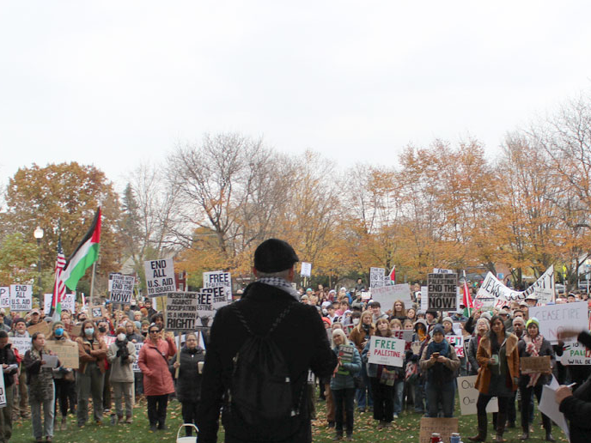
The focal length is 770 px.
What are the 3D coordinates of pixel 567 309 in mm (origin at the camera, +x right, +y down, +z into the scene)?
(4284, 1387, 11900)

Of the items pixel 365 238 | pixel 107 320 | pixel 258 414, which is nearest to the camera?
pixel 258 414

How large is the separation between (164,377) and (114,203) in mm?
55083

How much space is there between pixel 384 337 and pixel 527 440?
297 cm

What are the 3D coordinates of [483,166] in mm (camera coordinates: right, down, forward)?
(9962, -2901, 40526)

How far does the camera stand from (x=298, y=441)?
156 inches

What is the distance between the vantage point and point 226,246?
50.6 metres

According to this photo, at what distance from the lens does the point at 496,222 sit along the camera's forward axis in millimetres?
38513

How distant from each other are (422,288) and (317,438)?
17.3 meters

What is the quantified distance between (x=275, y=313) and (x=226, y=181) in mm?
46316

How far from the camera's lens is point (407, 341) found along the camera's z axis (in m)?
14.9

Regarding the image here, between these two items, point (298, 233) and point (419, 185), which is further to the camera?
point (298, 233)

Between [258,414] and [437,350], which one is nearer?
[258,414]

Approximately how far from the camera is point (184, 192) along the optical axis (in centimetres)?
5072

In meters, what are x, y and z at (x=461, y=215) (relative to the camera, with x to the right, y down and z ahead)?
(8.77, -0.30, 40.31)

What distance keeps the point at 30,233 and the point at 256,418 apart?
191 ft

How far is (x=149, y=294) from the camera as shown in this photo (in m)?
16.3

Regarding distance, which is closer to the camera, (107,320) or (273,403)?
(273,403)

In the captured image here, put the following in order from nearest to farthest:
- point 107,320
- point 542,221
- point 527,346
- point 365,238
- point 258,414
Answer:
point 258,414
point 527,346
point 107,320
point 542,221
point 365,238

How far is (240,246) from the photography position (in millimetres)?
51418

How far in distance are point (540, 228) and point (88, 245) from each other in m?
24.3

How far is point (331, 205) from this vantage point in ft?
168

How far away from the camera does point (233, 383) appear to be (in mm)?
4000
